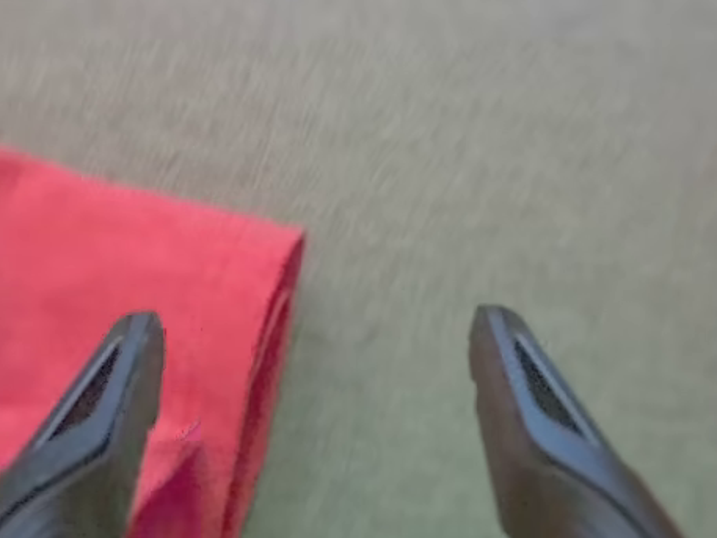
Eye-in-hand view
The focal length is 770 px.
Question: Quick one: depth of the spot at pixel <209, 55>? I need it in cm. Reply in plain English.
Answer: I'd estimate 21.1 cm.

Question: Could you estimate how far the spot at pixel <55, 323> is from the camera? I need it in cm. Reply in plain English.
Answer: The camera is 16.3 cm from the spot at pixel <55, 323>.

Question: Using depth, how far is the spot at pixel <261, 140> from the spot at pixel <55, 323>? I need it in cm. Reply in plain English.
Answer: My estimate is 7.2 cm.

